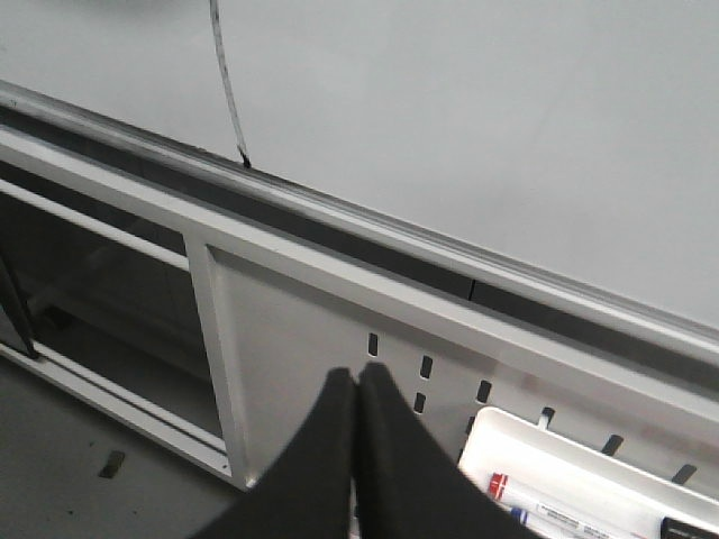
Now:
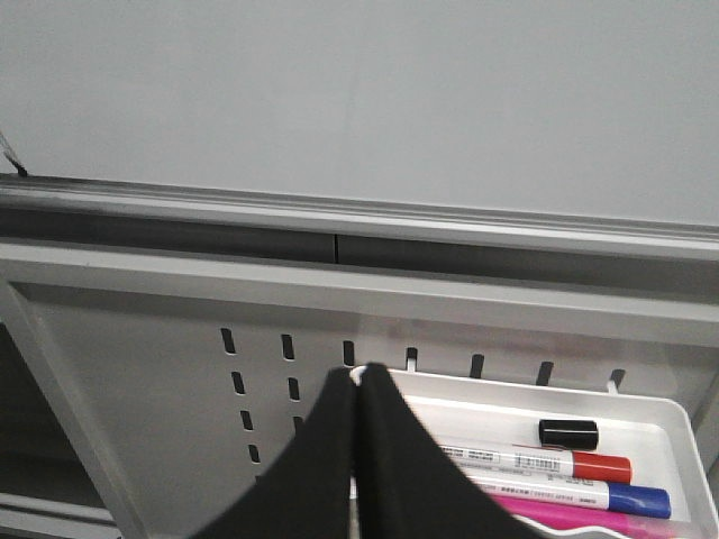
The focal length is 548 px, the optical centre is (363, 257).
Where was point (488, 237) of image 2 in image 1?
[672, 339]
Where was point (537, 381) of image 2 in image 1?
[673, 479]
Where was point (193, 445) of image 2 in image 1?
hidden
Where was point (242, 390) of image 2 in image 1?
hidden
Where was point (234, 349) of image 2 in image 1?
[376, 353]
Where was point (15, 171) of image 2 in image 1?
[241, 161]
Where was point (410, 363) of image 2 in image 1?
[542, 419]
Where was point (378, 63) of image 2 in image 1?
[611, 154]
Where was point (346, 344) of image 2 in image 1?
[484, 383]
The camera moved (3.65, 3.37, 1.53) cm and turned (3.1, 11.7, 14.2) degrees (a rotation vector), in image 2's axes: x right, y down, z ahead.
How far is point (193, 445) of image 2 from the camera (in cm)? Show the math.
Same point in image 1: hidden, so can't triangulate
Depth by eye ~ 44.8 cm
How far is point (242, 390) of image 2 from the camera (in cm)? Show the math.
Same point in image 1: hidden, so can't triangulate
Depth by eye ~ 39.8 cm
